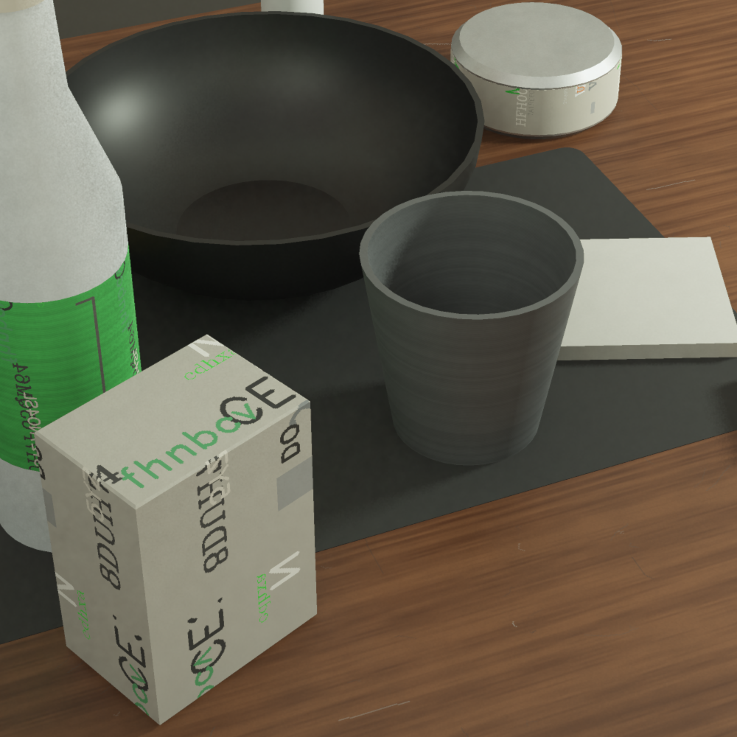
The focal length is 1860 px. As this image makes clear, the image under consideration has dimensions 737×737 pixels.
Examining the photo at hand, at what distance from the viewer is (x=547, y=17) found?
945 mm

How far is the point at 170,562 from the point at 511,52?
16.32 inches

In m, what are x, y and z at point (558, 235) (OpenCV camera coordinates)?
(0.073, -0.051, 0.718)

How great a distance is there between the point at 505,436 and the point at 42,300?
0.197 metres

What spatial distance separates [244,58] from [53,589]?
0.324 metres

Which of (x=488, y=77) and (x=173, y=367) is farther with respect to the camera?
(x=488, y=77)

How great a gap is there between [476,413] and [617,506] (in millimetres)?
65

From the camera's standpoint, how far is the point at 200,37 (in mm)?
891

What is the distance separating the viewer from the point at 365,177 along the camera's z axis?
2.875ft

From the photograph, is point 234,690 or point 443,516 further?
point 443,516

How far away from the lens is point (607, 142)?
916 millimetres

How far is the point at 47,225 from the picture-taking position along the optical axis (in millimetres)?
605

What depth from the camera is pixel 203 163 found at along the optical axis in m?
0.888

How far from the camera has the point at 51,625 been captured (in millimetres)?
662

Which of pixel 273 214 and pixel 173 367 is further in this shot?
pixel 273 214

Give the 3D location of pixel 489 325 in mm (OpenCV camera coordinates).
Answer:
(44, -16, 671)

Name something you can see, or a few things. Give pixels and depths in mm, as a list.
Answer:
- bowl (272, 144): 896 mm
- cup (469, 360): 684 mm

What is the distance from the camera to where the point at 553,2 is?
1.032 meters
